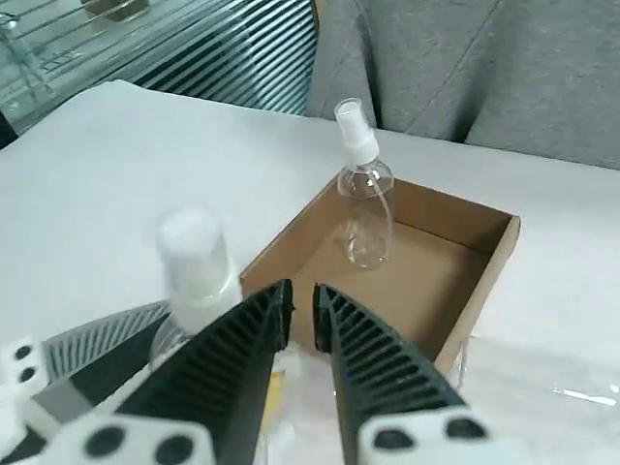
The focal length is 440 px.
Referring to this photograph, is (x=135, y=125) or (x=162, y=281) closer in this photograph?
(x=162, y=281)

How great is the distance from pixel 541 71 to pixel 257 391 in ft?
1.376

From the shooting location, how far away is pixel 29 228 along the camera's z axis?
0.466 metres

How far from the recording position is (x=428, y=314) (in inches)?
13.72

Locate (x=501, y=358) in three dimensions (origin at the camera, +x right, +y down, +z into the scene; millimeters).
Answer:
(131, 90, 315)

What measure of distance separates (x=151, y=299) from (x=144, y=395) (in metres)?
0.318

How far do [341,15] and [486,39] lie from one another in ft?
0.515

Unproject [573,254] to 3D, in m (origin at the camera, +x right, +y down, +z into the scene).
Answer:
(0.220, 0.018, 0.379)

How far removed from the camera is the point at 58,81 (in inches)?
28.51

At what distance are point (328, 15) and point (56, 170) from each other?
1.230 feet

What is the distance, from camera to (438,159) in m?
0.490

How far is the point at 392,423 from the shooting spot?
78 mm

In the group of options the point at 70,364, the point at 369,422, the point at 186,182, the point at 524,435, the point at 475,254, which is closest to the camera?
the point at 369,422

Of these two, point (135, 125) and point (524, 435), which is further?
point (135, 125)

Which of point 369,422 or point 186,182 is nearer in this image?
point 369,422

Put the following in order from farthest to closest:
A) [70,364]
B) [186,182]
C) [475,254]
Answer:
[186,182] → [475,254] → [70,364]

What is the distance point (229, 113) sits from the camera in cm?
60.4

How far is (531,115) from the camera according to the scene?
44.2 cm

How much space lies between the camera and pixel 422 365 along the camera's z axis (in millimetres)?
96

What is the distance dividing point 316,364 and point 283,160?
268 mm

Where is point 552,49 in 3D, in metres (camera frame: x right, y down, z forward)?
(0.207, -0.162, 0.387)

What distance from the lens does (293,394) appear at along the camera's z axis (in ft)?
1.012

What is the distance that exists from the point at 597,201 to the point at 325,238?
0.262 m
